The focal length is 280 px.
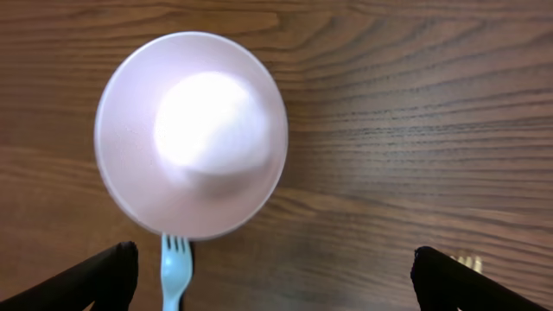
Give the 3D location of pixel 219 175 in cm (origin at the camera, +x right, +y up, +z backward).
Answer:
(-4.3, -1.4, -20.7)

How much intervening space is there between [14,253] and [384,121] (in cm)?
32.4

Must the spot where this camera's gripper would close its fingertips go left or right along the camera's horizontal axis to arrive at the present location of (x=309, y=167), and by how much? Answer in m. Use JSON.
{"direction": "right", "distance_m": 0.023}

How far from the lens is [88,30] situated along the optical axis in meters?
0.22

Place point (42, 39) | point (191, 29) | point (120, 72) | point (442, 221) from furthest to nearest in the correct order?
point (42, 39), point (191, 29), point (442, 221), point (120, 72)

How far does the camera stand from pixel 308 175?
197 millimetres

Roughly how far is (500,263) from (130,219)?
26.4 cm

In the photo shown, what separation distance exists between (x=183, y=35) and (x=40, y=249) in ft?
0.74

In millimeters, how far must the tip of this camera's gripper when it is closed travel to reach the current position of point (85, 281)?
54

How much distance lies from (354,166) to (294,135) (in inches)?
1.83

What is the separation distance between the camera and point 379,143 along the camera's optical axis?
188 mm

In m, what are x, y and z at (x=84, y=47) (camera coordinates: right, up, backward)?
(-0.157, 0.088, -0.225)

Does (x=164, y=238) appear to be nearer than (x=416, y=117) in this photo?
No

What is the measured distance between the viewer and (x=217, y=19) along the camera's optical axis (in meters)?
0.20

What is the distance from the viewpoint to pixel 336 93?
0.19m

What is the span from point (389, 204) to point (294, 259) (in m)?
0.08

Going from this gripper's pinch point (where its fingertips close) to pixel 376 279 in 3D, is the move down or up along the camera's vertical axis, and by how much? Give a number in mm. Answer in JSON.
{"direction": "down", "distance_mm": 50}

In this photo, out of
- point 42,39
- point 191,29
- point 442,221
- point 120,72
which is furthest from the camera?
point 42,39

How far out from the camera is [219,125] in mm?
204

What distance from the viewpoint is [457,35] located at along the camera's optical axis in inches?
7.00

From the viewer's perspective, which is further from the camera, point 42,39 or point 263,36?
point 42,39

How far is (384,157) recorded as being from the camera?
18.8cm

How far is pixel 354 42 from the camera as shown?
0.19 metres

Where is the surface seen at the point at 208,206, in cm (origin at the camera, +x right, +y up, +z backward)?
(-4.8, -3.4, -19.6)

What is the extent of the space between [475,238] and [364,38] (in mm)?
150

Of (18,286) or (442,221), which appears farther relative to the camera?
(18,286)

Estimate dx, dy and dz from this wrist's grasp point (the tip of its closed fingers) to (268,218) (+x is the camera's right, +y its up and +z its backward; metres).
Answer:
(-0.006, -0.011, -0.107)
